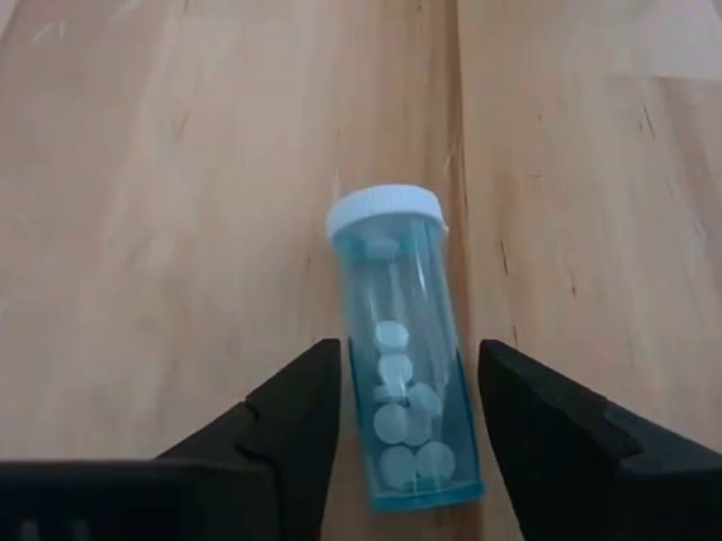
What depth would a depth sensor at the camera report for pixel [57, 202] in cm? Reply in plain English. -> Close to 12.7 cm.
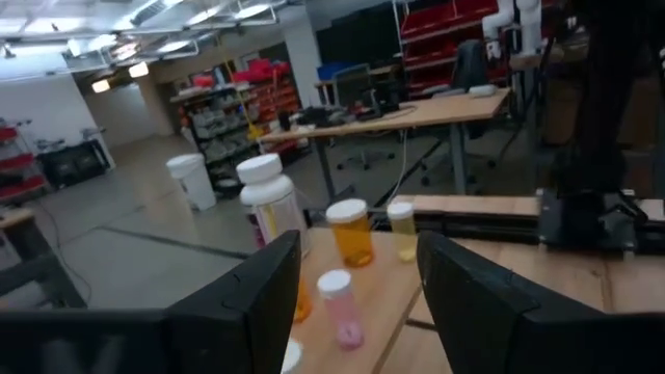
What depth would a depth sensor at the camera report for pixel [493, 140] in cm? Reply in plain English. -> Close to 349.5 cm.
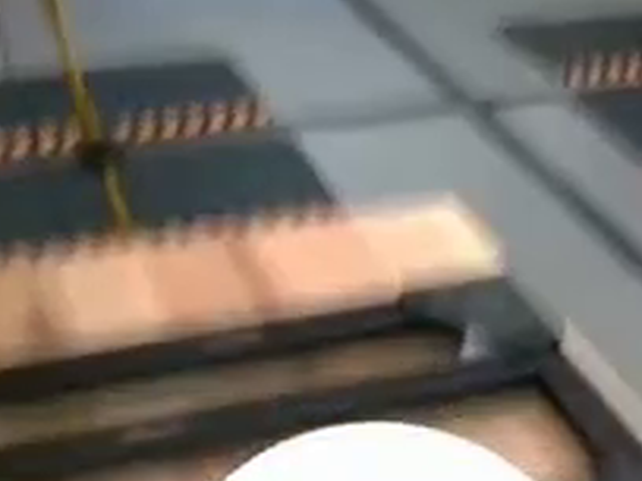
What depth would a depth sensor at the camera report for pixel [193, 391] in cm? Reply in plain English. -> Close to 46.9 cm.
